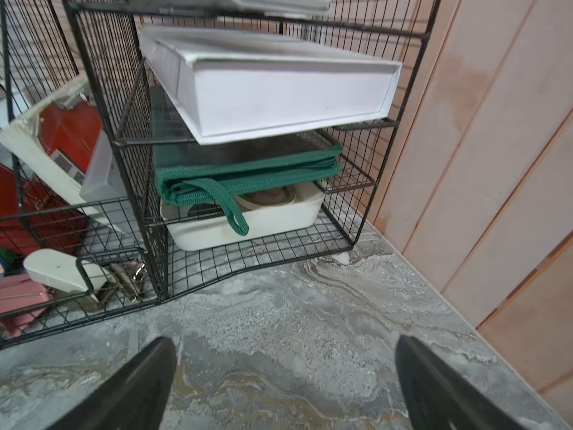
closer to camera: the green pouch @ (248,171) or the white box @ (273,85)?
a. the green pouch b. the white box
b
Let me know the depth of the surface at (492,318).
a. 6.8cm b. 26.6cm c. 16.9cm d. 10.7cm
b
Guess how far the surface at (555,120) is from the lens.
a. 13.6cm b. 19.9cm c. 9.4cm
b
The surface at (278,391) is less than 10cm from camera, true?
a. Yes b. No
b
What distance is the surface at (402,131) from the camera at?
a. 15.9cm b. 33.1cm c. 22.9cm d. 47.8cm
b
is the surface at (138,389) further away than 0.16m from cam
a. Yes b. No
b
